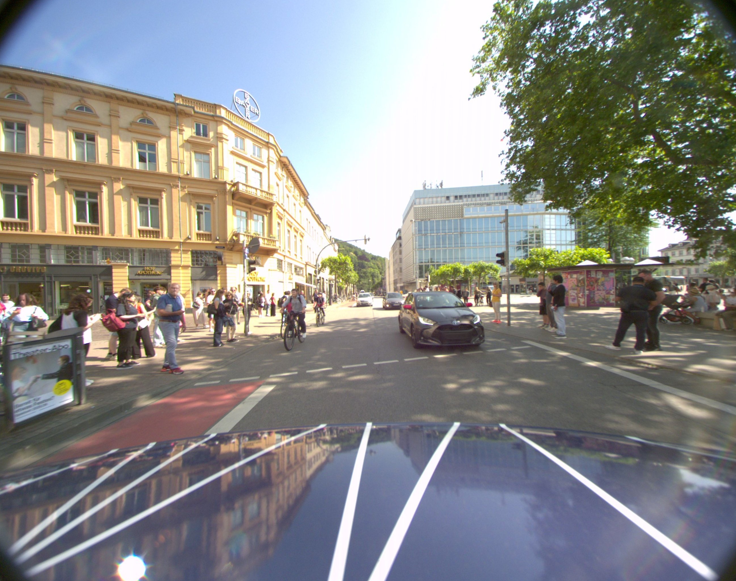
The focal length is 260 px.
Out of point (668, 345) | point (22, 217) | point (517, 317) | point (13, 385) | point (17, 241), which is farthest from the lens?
point (22, 217)

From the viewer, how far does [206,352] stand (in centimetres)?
758

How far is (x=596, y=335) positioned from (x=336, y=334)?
8817mm

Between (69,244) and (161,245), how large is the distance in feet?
16.5

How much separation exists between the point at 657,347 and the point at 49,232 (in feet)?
98.6

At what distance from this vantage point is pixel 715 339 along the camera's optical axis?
728 centimetres

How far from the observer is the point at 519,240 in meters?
71.1

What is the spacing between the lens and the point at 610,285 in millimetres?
16860

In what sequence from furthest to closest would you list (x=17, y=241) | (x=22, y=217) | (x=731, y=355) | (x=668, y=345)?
(x=22, y=217), (x=17, y=241), (x=668, y=345), (x=731, y=355)

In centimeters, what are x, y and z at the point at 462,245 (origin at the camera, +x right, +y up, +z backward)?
(2669, 1251, -7301)

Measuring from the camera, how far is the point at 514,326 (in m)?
10.2

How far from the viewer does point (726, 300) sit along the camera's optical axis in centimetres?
808

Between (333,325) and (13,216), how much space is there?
79.5 ft

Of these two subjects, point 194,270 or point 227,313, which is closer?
point 227,313

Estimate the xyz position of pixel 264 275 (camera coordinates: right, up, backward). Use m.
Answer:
(-9.54, 1.33, -24.01)

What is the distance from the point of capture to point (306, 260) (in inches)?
1477

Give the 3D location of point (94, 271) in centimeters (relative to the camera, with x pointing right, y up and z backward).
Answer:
(-1899, 127, -1817)

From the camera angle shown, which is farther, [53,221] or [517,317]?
[53,221]

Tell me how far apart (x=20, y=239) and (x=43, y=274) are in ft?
7.99

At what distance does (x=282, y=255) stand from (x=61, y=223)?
1531 centimetres

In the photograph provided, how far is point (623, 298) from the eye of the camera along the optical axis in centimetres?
557

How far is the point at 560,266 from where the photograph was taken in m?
21.1

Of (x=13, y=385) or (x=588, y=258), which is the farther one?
(x=588, y=258)
